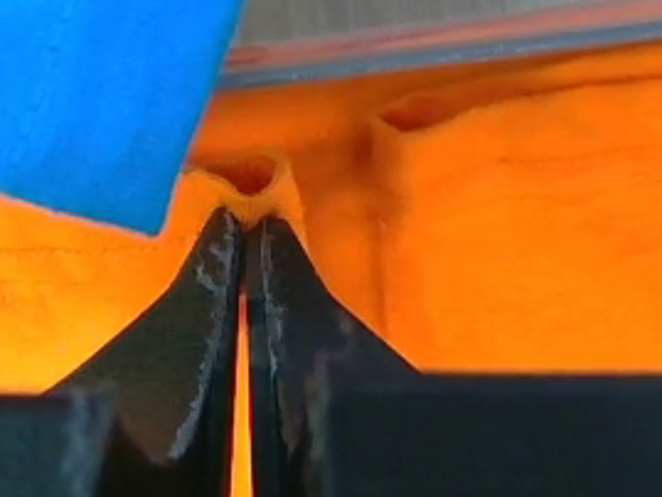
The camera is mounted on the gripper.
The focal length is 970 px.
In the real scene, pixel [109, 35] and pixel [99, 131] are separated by 0.8 cm, point to point.
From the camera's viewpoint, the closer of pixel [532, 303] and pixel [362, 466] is pixel [362, 466].
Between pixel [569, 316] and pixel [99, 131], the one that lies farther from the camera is pixel [569, 316].
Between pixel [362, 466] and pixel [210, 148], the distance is 13.9 cm.
